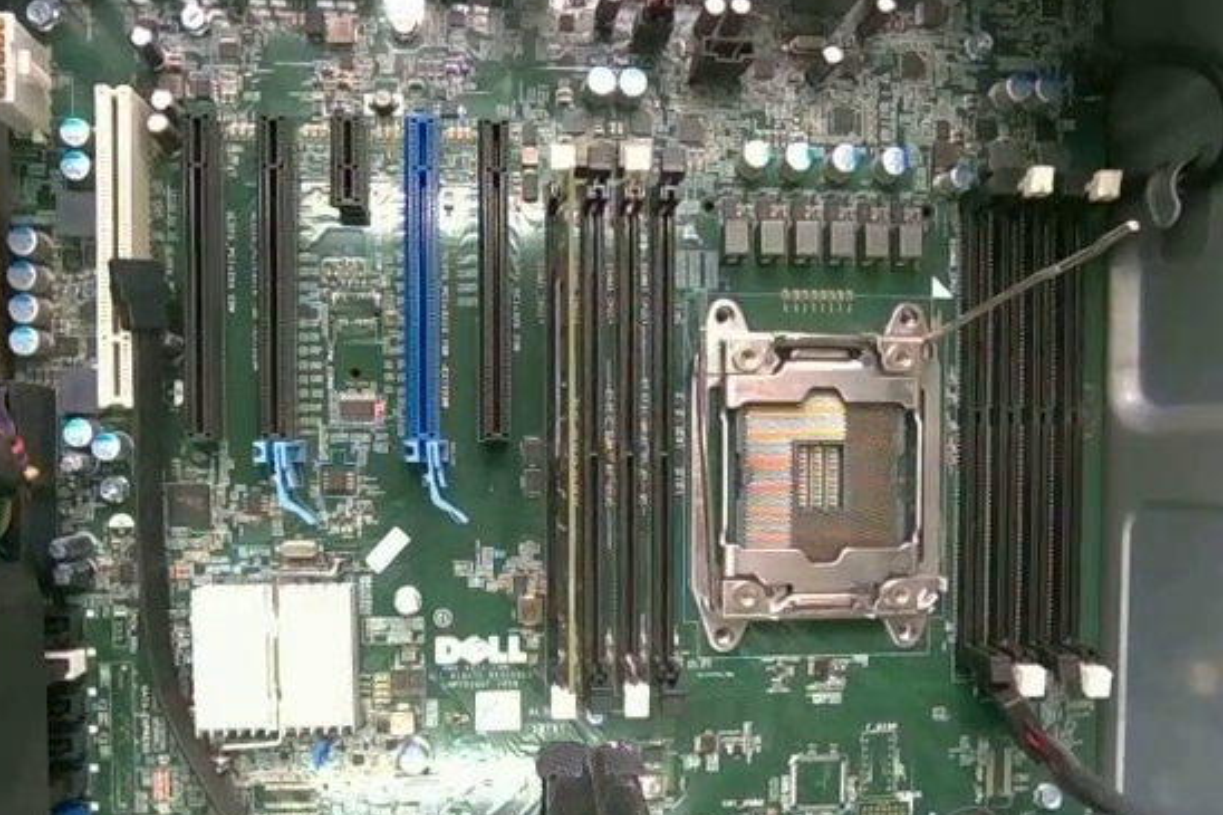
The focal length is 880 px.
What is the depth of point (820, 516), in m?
0.259
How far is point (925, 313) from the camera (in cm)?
26.3
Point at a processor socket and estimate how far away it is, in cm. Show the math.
Location: (815, 467)
Opposite edges: (814, 334), (819, 620)
Apparent size = √((819 - 814)² + (620 - 334)²) = 286 px
Physical size ≈ 8.4 cm
Distance from the camera = focal length × physical size / apparent size = 880 × 8.4 / 286 = 25.8 cm
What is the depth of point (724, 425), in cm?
25.5
